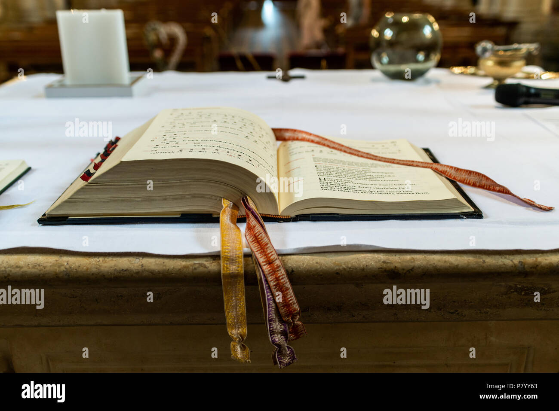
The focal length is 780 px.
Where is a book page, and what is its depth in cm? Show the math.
Pixel: (355, 174)
Edges: (277, 167), (443, 184)
Size in the image = √((443 − 277)² + (184 − 167)²) = 167 px
True size ≈ 15.7 cm
Depth = focal length × true size / size in the image = 780 × 15.7 / 167 = 73.3 cm
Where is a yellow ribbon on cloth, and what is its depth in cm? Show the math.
Pixel: (234, 281)
Edges: (225, 199), (240, 361)
Size in the image = √((240 − 225)² + (361 − 199)²) = 163 px
True size ≈ 13.1 cm
Depth = focal length × true size / size in the image = 780 × 13.1 / 163 = 62.7 cm
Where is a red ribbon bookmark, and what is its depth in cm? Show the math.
Pixel: (435, 166)
Edges: (274, 128), (551, 206)
Size in the image = √((551 − 274)² + (206 − 128)²) = 288 px
True size ≈ 27.9 cm
Depth = focal length × true size / size in the image = 780 × 27.9 / 288 = 75.6 cm
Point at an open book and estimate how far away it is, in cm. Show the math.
Pixel: (253, 171)
Edges: (86, 171), (462, 191)
Size in the image = √((462 − 86)² + (191 − 171)²) = 377 px
True size ≈ 33.2 cm
Depth = focal length × true size / size in the image = 780 × 33.2 / 377 = 68.7 cm
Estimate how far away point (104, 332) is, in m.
0.725
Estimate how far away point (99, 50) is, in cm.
122.2
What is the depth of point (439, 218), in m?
0.683
